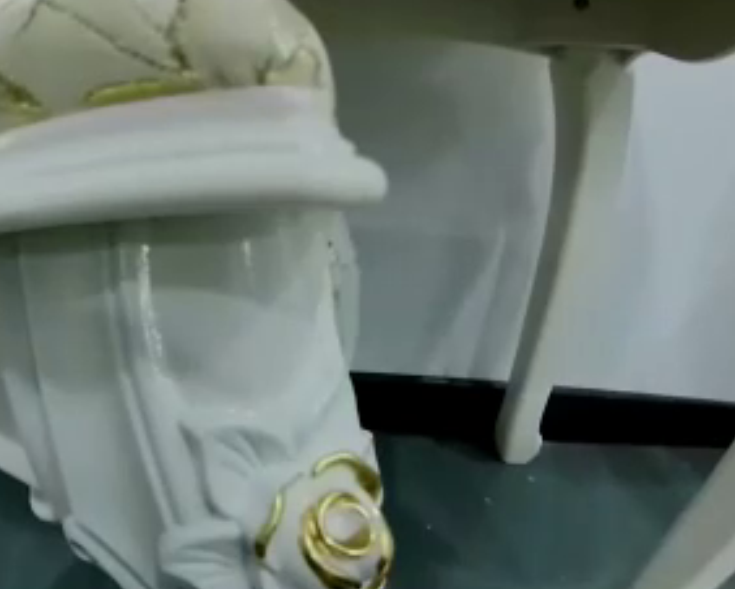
Tell me: point 446,532 or point 418,175, which is nearer the camera? Answer in a sentence.
Answer:
Point 446,532 is closest.
Is point 595,478 more distant from the camera than 40 inches? Answer yes or no.
Answer:
No
Say whether point 579,215 sits closer to the lens than point 483,446 does. Answer yes or no.
Answer:
Yes
How far is point 394,467 away from point 483,446? Answer in a sentence.
Answer:
It comes to 6.4 inches.
what is distance of point 394,467 to the camera
Answer in a sentence.
Answer:
It's roughly 21.2 inches from the lens.
What's the camera's distance to point 561,355? Tell me briefly.
Answer:
Roughly 20.2 inches.
How long would a straight line from point 446,532 to point 579,215 be? Tell me briefly.
Answer:
roughly 16.0 inches
Using depth, how far is point 595,478 from point 561,355? Answer in a sentence.
Answer:
It comes to 9.1 inches.
